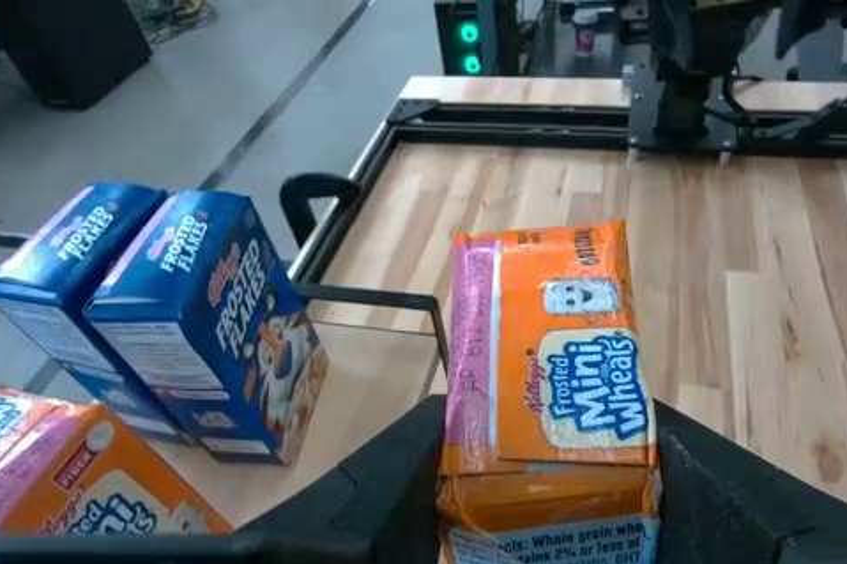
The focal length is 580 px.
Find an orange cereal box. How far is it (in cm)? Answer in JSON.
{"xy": [550, 487], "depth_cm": 8.6}
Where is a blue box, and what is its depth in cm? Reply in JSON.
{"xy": [197, 306], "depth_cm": 22.0}
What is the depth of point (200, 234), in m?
0.231
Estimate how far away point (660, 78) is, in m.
0.654
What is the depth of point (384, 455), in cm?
7.8
